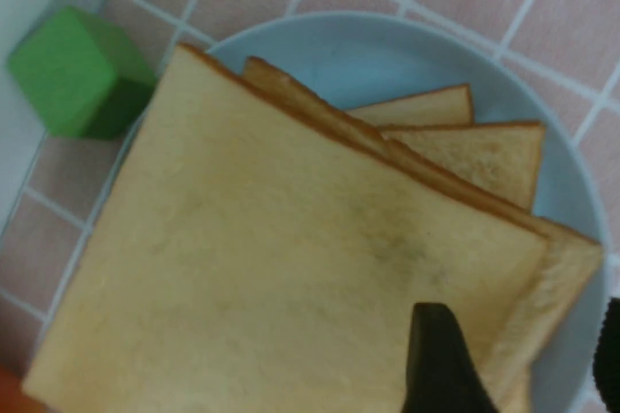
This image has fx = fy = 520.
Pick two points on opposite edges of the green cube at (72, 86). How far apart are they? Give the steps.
Physical size ≈ 5.3 cm
Edge pixels: (39, 115), (129, 39)
Size in the image = √((129 - 39)² + (115 - 39)²) = 118 px
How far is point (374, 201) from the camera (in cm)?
15.9
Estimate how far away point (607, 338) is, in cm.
11.0
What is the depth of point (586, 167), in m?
0.19
